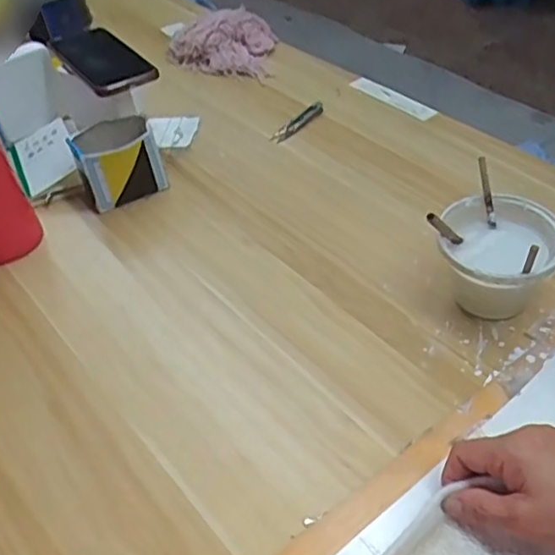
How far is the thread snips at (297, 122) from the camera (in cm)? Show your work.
Edges: (273, 141), (322, 103)
Real size across the view: about 8.5 cm
Size in pixels = sqrt((322 - 273)^2 + (141 - 103)^2) = 62 px
Focal length: about 620 px
Distance = focal length * real size / size in pixels = 620 * 8.5 / 62 = 85.0 cm
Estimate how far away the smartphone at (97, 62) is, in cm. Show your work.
Edges: (48, 44), (159, 76)
Real size across the view: about 14.0 cm
Size in pixels = sqrt((159 - 48)^2 + (76 - 44)^2) = 116 px
Distance = focal length * real size / size in pixels = 620 * 14.0 / 116 = 74.8 cm
